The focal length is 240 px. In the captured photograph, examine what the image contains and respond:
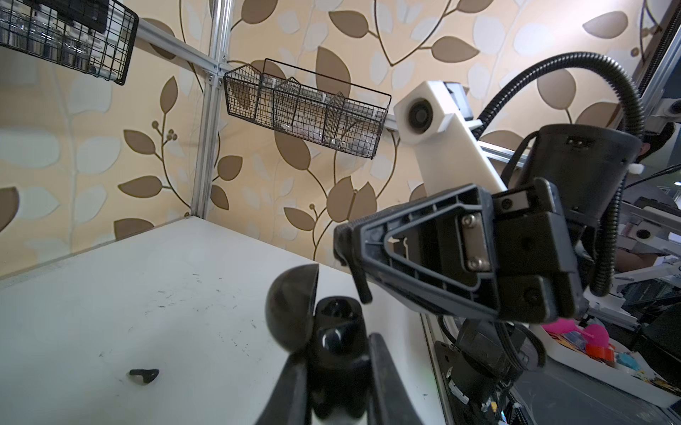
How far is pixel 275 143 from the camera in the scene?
27.93 inches

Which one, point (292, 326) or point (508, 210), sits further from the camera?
point (508, 210)

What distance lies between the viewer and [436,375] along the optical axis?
17.05 inches

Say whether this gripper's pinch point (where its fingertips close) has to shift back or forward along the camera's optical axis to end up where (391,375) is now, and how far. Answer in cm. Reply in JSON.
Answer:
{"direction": "back", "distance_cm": 2.6}

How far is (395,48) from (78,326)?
787 millimetres

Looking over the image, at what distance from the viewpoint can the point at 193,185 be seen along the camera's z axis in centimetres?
73.5

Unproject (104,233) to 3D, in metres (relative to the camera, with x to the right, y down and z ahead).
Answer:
(-0.516, 0.043, 0.518)

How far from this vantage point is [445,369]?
1.435 ft

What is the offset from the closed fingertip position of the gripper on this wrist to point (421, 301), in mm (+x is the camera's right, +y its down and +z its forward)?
(43, -8, 28)

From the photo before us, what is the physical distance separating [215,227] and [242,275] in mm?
237

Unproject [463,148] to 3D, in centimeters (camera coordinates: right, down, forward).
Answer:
(8.0, -3.9, 15.3)

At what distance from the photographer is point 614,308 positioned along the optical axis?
36.59 inches

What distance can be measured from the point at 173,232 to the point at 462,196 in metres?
0.695

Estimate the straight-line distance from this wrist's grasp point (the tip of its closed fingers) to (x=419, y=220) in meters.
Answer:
0.065

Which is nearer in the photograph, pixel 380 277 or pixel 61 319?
pixel 380 277

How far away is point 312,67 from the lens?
643mm

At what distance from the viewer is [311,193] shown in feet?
2.365

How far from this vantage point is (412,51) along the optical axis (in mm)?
597

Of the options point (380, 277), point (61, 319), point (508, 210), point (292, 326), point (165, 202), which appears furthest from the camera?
point (165, 202)

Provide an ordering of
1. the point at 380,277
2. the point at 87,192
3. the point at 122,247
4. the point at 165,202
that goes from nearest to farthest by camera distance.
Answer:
the point at 380,277
the point at 87,192
the point at 122,247
the point at 165,202

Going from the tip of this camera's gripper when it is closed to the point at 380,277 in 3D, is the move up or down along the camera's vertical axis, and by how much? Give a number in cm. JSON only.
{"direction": "up", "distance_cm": 2.4}

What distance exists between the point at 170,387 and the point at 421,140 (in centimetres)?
38.8

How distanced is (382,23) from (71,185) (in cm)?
74.0

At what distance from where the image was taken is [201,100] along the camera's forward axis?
2.203ft

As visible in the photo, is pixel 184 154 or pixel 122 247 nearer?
pixel 122 247

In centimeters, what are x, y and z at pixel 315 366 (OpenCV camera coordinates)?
(-0.8, 4.4, 7.2)

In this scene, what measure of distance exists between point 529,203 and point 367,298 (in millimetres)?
100
